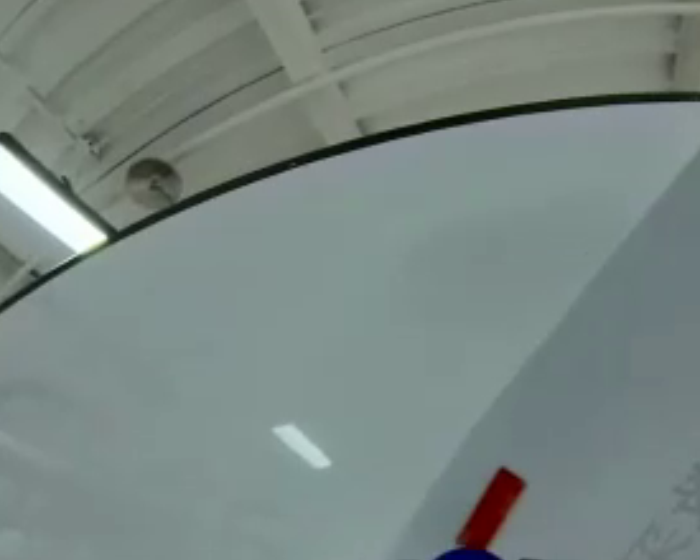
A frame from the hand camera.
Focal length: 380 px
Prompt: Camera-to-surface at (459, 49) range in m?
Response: Approximately 1.38 m.

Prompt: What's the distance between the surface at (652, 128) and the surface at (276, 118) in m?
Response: Approximately 1.53 m.

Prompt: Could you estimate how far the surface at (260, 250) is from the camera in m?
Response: Approximately 0.34 m.

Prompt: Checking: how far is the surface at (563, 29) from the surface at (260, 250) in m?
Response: Approximately 1.57 m.

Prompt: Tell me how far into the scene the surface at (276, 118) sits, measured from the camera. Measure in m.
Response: Approximately 1.61 m.

